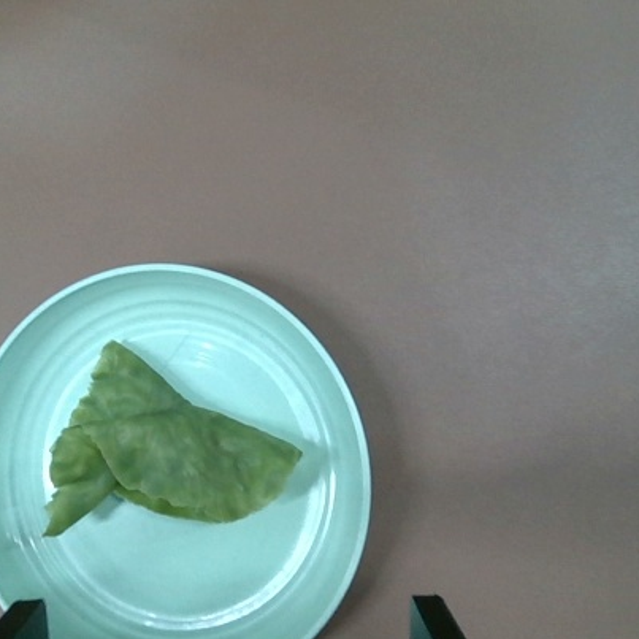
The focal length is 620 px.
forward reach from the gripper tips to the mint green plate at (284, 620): 10.3 cm
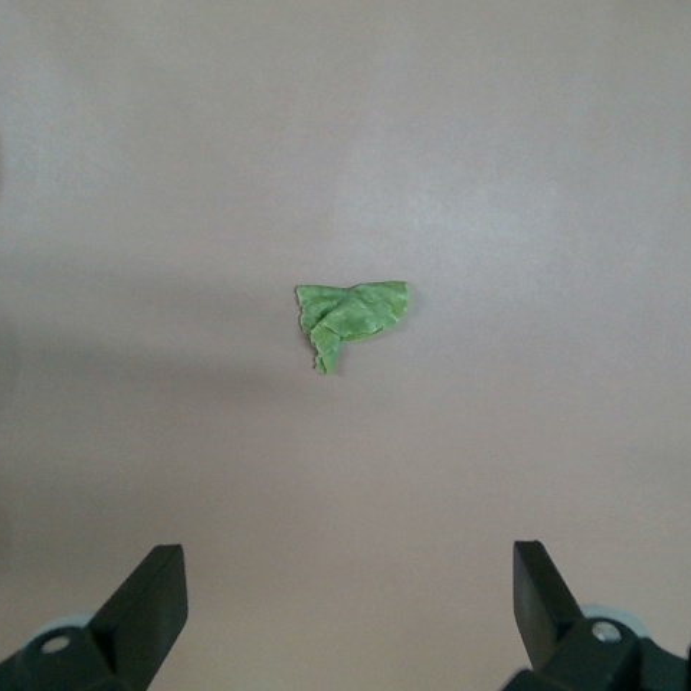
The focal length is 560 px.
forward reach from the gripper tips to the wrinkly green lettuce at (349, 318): 40.3 cm
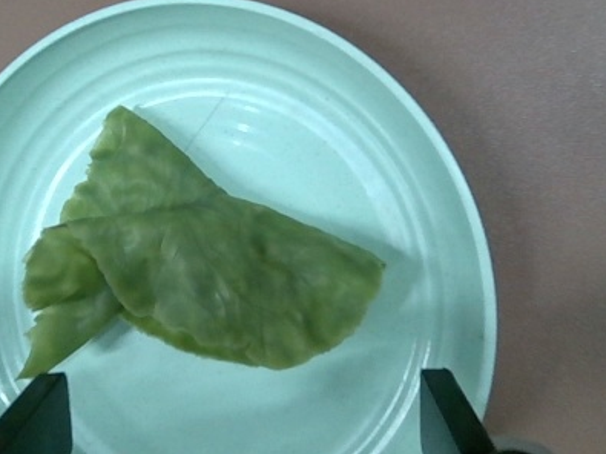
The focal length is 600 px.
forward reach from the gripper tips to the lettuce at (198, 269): 1.4 cm
